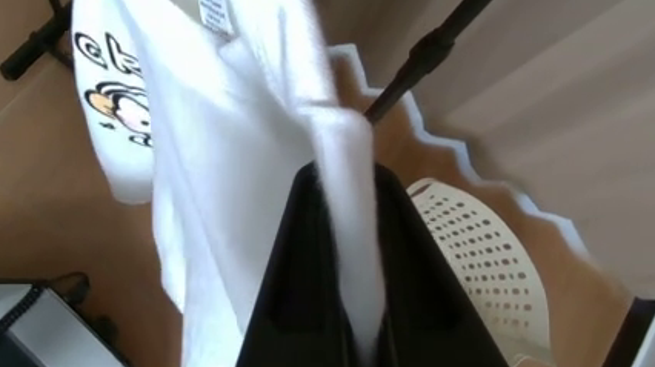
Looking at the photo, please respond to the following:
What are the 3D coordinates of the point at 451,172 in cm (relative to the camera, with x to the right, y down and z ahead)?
(34.9, -2.9, 141.0)

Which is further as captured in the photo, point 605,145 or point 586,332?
point 586,332

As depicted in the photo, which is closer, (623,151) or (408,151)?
(623,151)

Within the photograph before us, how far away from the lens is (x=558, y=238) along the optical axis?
1.47 m

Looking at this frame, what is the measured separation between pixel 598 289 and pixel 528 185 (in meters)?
0.43

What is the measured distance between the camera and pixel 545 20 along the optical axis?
88.4 cm

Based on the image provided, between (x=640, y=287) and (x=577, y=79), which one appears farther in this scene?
(x=640, y=287)

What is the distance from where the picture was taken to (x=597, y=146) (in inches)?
41.30

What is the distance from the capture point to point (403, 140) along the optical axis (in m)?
1.39

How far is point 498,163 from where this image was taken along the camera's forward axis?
132.8cm

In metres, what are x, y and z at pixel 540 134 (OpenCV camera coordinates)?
(0.477, -0.109, 1.126)

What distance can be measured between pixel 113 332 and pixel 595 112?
3.712 ft

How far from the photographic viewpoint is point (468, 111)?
3.979 feet

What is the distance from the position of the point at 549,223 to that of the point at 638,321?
1.213 ft

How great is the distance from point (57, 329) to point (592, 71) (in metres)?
1.07

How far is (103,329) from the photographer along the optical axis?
1.10 m

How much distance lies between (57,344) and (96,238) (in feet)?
1.13

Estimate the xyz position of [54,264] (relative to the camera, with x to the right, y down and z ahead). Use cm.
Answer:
(-64.0, 19.2, 112.6)

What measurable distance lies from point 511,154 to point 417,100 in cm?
28.1

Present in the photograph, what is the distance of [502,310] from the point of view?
1130mm

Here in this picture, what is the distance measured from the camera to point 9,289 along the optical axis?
0.87 m
